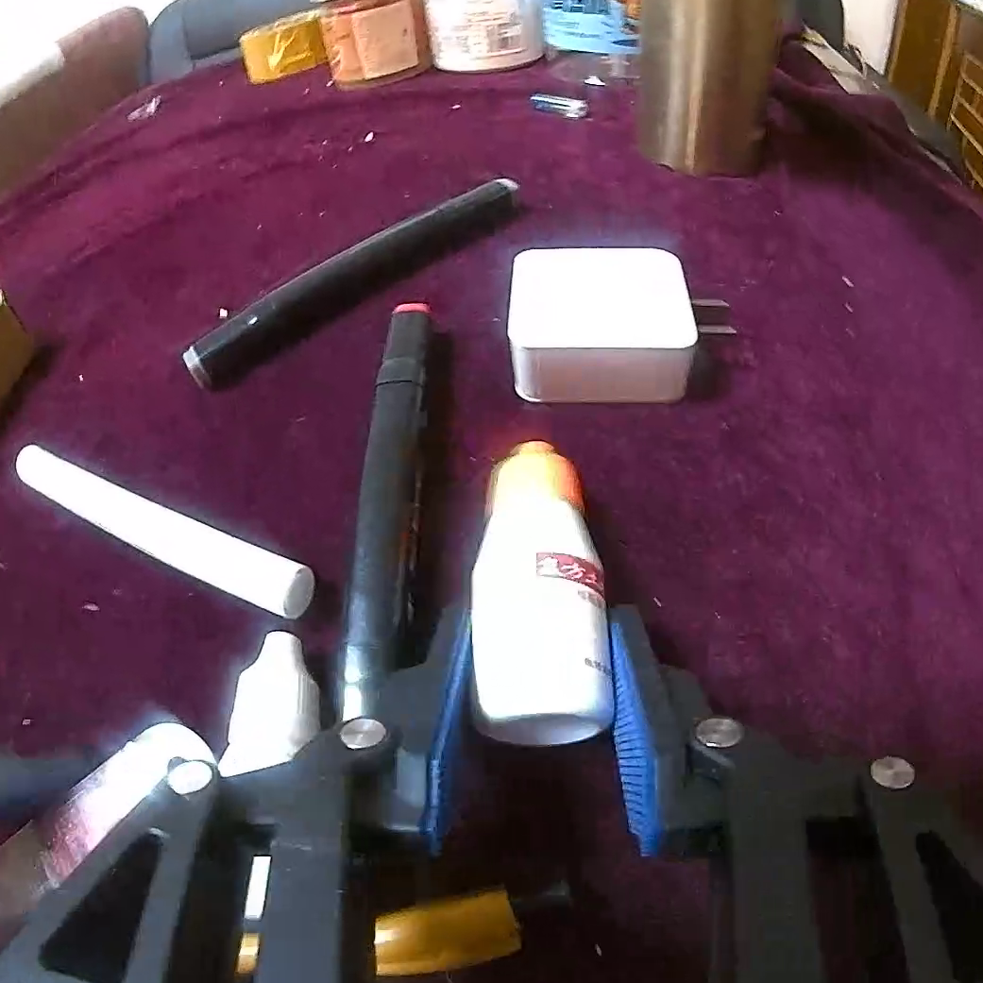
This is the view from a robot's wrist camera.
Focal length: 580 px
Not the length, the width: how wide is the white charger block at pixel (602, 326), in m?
0.052 meters
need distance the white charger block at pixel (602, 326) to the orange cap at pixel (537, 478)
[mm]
47 millimeters
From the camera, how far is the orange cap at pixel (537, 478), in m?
0.133 meters
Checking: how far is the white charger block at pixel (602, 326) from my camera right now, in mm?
151 millimeters
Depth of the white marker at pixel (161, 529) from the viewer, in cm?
13.5 centimeters
